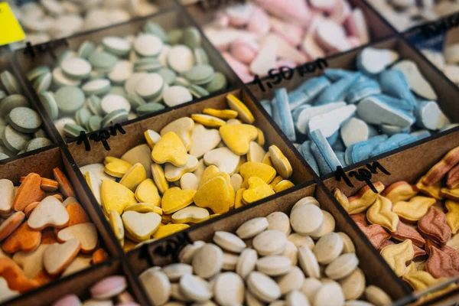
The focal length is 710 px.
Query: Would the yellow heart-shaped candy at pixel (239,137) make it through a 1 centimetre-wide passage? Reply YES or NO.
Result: NO
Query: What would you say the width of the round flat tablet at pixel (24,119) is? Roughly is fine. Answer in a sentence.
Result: The round flat tablet at pixel (24,119) is roughly 2 centimetres across.
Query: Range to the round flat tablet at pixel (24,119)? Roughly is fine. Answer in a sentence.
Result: The estimated depth of the round flat tablet at pixel (24,119) from the camera is 44 centimetres.
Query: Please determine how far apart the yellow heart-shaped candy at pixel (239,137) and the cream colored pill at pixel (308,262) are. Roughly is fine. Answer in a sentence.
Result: Between the yellow heart-shaped candy at pixel (239,137) and the cream colored pill at pixel (308,262), the distance is 10 centimetres.
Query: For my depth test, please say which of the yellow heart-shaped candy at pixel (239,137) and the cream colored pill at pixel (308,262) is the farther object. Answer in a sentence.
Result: Between the yellow heart-shaped candy at pixel (239,137) and the cream colored pill at pixel (308,262), the object deeper in the scene is the yellow heart-shaped candy.
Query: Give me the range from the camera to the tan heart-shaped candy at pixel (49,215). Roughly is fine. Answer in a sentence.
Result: The camera sees the tan heart-shaped candy at pixel (49,215) at a depth of 39 centimetres.
